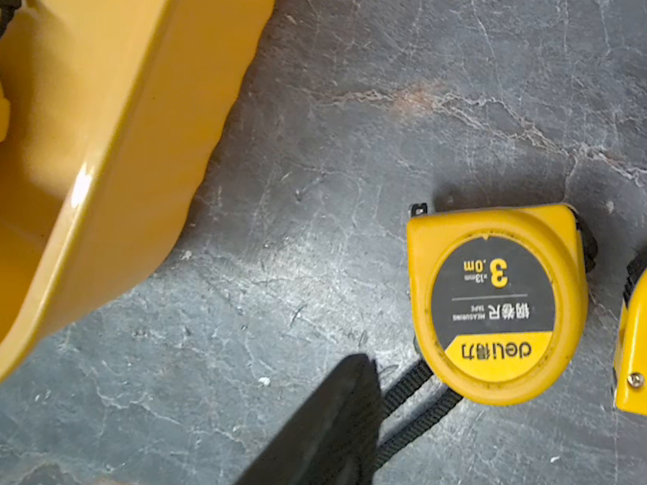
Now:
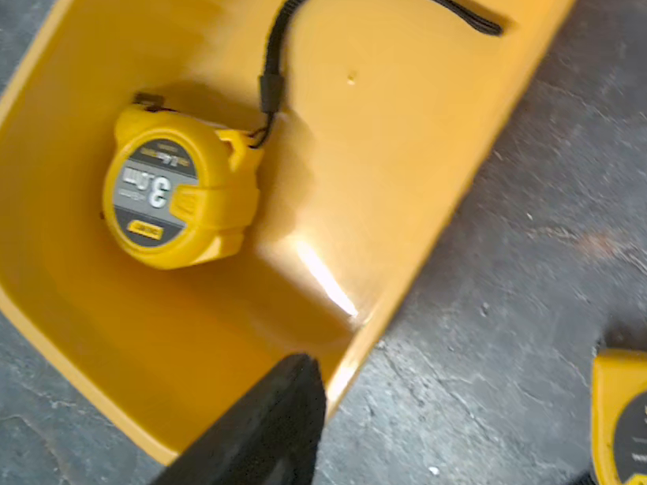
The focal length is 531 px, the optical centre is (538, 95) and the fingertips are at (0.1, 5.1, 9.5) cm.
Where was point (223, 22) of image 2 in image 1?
out of view
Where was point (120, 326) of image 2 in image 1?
out of view
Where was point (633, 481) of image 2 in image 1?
[455, 344]
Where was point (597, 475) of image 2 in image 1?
[420, 345]
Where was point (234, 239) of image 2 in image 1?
out of view
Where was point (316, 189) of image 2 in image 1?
[80, 92]
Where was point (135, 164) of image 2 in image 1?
out of view
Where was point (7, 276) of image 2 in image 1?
out of view
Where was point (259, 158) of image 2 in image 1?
out of view
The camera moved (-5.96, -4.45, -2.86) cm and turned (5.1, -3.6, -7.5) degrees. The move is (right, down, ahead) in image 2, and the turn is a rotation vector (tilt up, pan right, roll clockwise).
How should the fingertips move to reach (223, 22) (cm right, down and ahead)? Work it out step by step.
Same point in image 1: out of view, so can't triangulate
Depth ≈ 25.3 cm
Right of the camera ≈ -15.0 cm
Down from the camera ≈ -3.2 cm
Offset = (right, down, depth) - fingertips = (-15.0, -3.2, 25.3) - (0.1, 5.1, 9.5) = (-15.1, -8.3, 15.8) cm
Is that point where the fingertips would close? no
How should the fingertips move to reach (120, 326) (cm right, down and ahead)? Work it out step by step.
Same point in image 1: out of view, so can't triangulate
Depth ≈ 20.5 cm
Right of the camera ≈ -16.2 cm
Down from the camera ≈ 8.4 cm
Offset = (right, down, depth) - fingertips = (-16.2, 8.4, 20.5) - (0.1, 5.1, 9.5) = (-16.3, 3.3, 11.0) cm
Is that point where the fingertips would close? no
